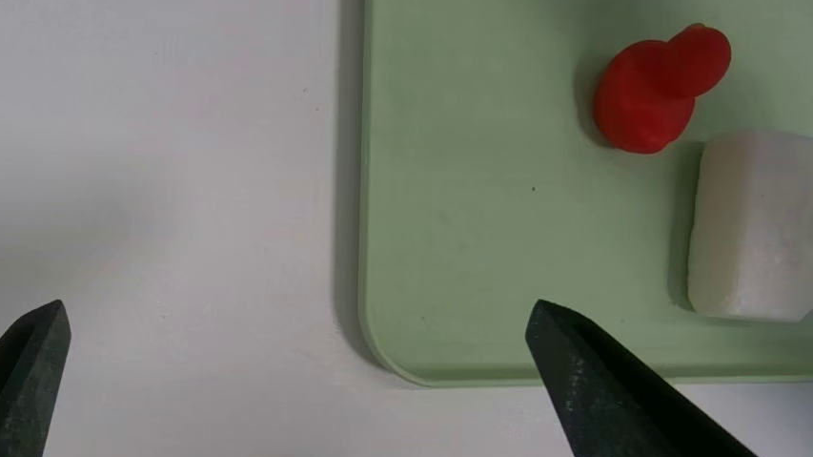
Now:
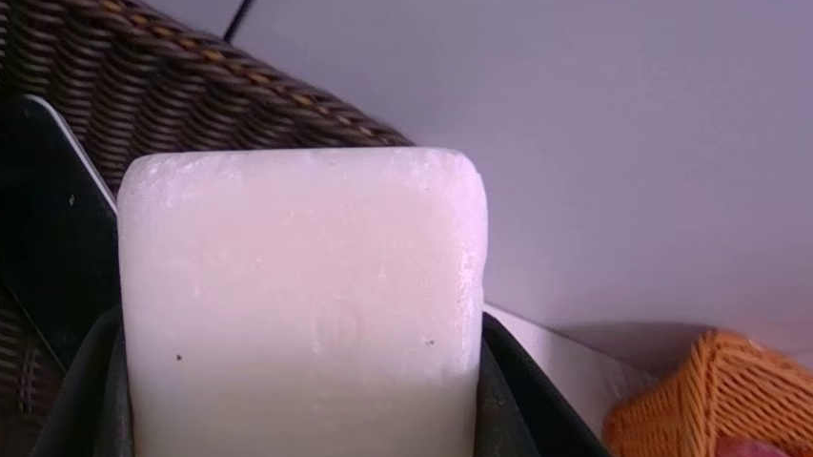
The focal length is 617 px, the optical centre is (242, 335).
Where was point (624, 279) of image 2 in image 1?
out of view
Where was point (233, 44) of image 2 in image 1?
out of view
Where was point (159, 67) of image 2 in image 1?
out of view
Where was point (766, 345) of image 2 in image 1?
out of view
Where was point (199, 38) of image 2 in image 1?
out of view
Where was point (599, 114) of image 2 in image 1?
out of view
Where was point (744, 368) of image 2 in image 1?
out of view
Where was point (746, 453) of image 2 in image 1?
out of view
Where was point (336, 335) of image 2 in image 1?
out of view
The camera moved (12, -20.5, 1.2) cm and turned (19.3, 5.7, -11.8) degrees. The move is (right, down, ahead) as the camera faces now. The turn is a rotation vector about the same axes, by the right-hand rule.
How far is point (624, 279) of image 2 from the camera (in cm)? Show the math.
Same point in image 1: out of view, so can't triangulate
Estimated depth ~ 34.8 cm
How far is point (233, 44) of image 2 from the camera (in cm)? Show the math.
Same point in image 1: out of view, so can't triangulate
Estimated depth ~ 25.0 cm
